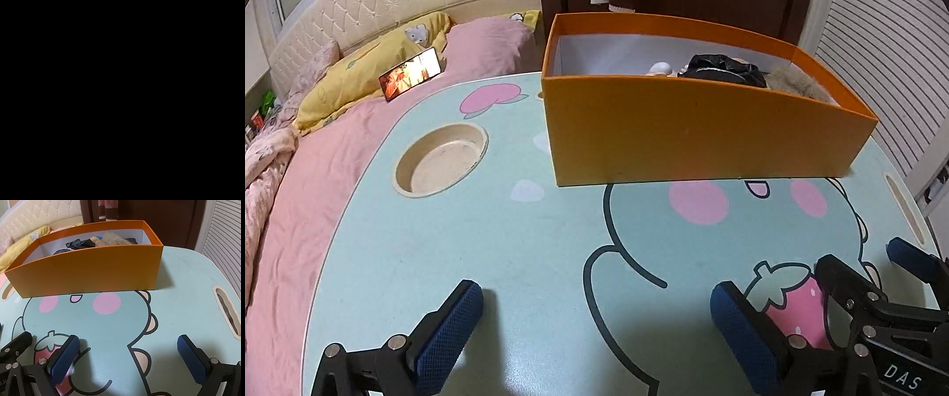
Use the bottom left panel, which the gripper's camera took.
pixel x=37, y=247 depth estimate (cm): 19.8
pixel x=134, y=388 depth estimate (cm): 8.0
pixel x=171, y=386 depth estimate (cm): 7.7
pixel x=192, y=227 depth estimate (cm): 55.9
pixel x=188, y=332 depth estimate (cm): 11.5
pixel x=192, y=337 depth estimate (cm): 10.9
pixel x=183, y=297 camera range (cm): 14.9
